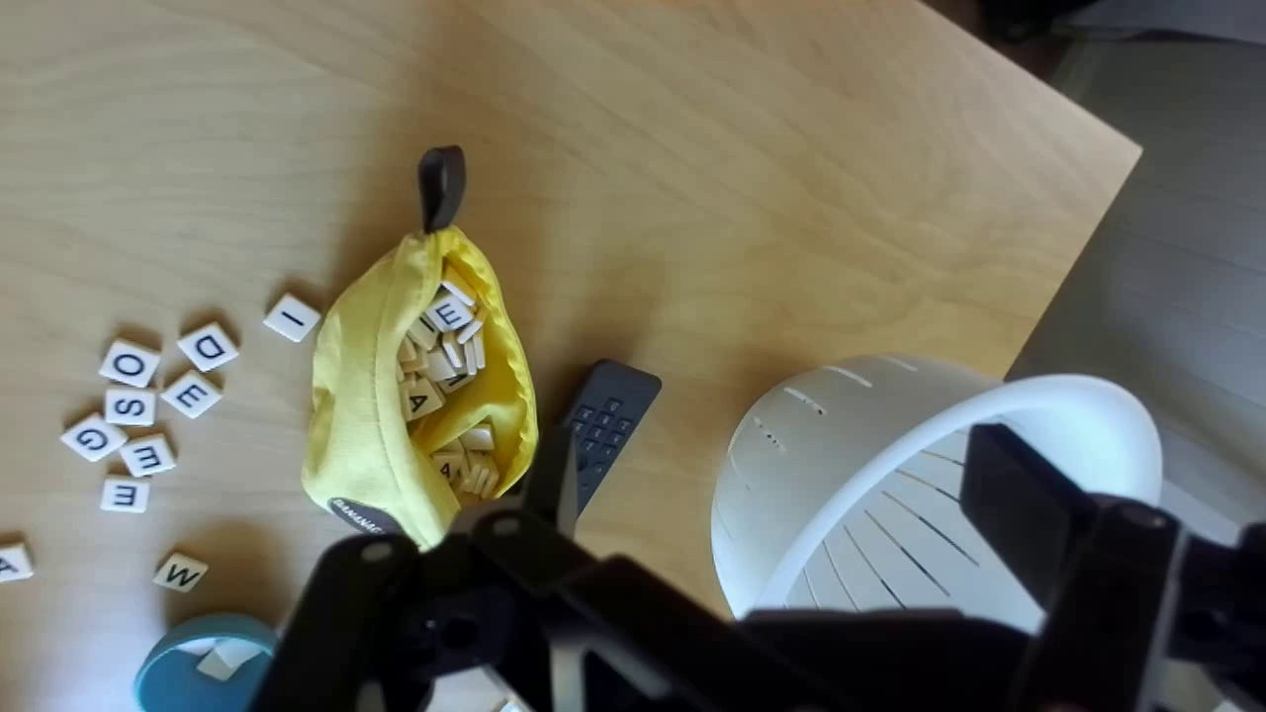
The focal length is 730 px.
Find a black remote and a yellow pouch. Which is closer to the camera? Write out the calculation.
Black remote: pixel (613, 399), depth ≈ 41.1 cm
Yellow pouch: pixel (371, 476), depth ≈ 35.5 cm
Compare the depths: 35.5 < 41.1
Answer: yellow pouch
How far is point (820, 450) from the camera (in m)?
0.35
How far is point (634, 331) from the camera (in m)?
0.42
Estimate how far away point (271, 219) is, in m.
0.33
